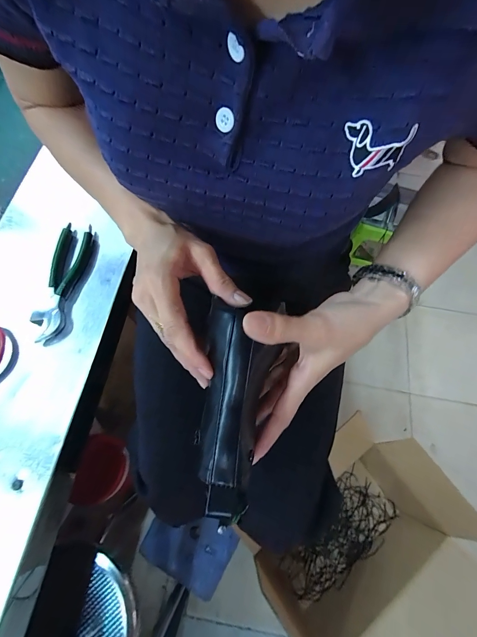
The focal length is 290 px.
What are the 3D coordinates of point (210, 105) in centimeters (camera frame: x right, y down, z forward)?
(-1.8, -13.0, 17.3)

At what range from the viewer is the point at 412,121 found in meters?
0.157

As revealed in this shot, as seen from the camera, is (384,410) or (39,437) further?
(384,410)

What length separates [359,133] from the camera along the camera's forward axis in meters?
0.165

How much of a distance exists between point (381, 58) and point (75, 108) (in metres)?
0.278

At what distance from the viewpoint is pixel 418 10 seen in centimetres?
13.3

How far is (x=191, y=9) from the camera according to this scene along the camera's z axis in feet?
0.418

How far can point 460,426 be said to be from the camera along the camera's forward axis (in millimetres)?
1163

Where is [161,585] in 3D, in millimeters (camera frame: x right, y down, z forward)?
(-246, 842, 908)

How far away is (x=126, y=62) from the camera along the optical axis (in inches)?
6.41

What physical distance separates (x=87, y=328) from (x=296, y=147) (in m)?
0.360

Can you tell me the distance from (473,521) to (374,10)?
101.1 cm

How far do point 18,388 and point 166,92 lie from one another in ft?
1.259

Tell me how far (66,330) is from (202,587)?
28.50 inches

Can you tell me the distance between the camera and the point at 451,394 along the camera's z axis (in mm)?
1225

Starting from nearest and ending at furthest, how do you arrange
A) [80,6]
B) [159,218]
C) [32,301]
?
[80,6] → [159,218] → [32,301]

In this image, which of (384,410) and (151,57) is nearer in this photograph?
(151,57)

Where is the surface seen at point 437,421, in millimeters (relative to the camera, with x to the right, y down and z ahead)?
(809, 417, 1179)

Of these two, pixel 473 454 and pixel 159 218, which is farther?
pixel 473 454

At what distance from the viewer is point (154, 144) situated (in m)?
0.185

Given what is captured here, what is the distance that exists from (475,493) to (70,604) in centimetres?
126.5

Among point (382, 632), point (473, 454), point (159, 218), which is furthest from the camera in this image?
point (473, 454)

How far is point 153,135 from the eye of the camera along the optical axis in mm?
182
